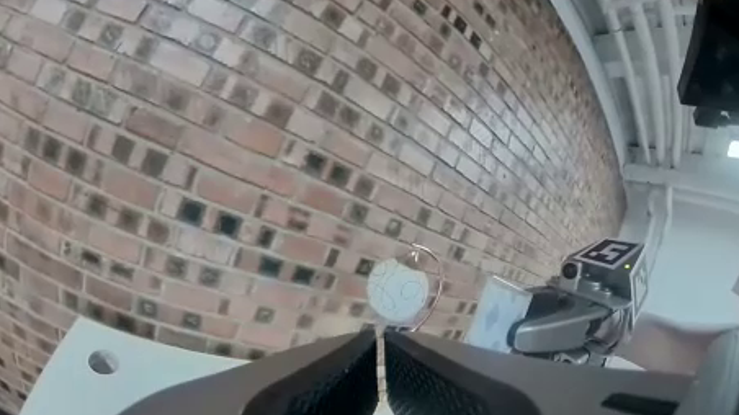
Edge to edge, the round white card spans 5.3 inches.
